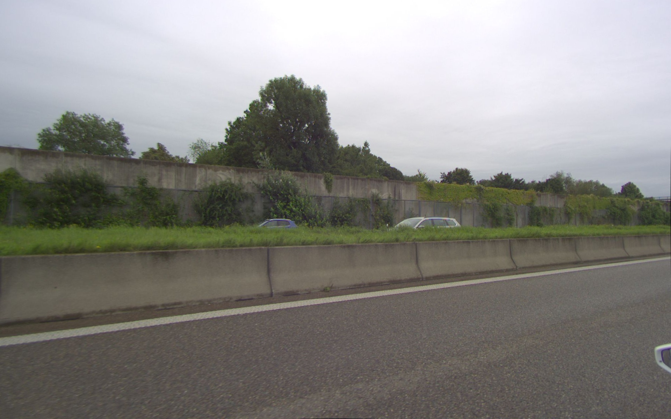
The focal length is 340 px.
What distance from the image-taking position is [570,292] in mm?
6518

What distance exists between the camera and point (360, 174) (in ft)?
142

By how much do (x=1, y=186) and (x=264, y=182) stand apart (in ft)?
60.4

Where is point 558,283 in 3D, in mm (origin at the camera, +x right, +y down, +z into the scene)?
(4741, 1472, 7401)

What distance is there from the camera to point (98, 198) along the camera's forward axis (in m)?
25.7

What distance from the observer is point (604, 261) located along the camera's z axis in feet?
35.9

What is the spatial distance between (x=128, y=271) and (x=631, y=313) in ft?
25.0

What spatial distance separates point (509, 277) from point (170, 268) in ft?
22.9

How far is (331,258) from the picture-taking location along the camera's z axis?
22.1 feet

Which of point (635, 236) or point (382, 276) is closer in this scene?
point (382, 276)

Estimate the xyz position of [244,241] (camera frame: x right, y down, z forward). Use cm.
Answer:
(-167, 50, 614)

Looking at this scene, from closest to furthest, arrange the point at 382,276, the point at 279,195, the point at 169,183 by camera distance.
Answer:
the point at 382,276, the point at 169,183, the point at 279,195

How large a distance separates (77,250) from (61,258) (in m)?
0.26

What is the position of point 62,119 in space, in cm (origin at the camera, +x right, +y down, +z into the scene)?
(-4727, -1521, 5890)

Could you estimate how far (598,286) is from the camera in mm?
7263

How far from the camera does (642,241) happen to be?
14.3 m

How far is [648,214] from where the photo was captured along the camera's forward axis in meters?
77.7

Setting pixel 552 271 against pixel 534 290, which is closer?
pixel 534 290

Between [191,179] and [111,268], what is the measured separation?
26.9 m

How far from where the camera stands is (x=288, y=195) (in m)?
33.0

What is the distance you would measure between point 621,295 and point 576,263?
5.31 m

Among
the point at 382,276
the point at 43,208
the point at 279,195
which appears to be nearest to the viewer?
the point at 382,276

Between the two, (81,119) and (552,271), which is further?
(81,119)
